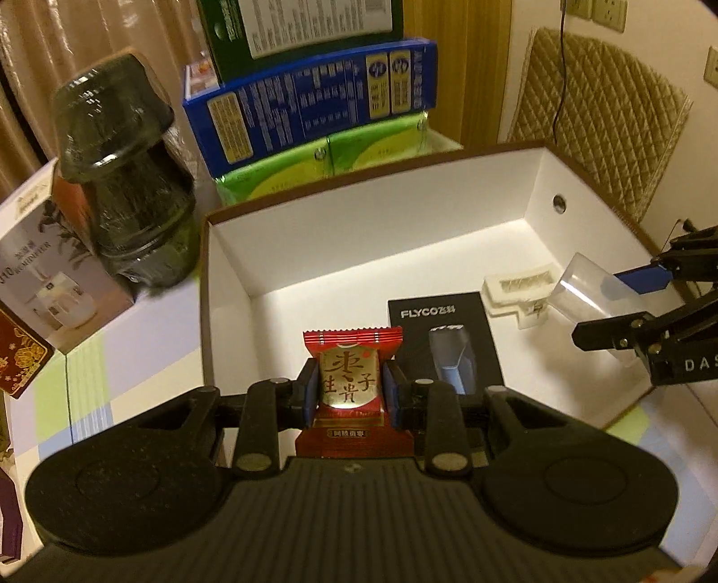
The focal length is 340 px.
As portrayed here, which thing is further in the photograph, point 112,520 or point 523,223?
point 523,223

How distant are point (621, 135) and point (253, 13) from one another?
754 millimetres

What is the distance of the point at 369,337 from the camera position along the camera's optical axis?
157mm

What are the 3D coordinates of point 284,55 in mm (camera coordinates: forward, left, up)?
(257, 64, 218)

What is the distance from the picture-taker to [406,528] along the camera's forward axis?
0.044m

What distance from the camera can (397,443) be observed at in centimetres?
12.4

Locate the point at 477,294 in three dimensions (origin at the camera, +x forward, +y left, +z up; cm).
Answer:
(26.5, -10.3, -0.6)

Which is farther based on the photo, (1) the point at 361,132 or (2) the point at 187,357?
(1) the point at 361,132

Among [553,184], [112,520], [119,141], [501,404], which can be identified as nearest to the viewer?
[112,520]

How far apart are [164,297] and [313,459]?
358 millimetres

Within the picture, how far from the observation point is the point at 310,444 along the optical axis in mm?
126

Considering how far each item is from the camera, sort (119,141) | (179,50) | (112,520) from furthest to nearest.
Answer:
(179,50) → (119,141) → (112,520)

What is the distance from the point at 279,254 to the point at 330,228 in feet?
0.177

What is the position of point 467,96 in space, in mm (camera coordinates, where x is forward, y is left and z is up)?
(705, -285, 475)

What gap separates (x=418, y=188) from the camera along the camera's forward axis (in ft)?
0.951

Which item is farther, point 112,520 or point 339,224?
point 339,224

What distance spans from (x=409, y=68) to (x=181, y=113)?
0.244 meters

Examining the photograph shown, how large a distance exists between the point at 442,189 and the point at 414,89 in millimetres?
142

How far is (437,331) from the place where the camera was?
24.7cm

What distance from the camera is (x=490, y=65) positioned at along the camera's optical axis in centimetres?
67.4

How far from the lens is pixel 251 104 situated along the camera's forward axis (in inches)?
10.88

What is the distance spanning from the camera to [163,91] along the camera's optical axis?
0.256m

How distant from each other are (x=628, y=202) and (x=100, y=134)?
3.028ft
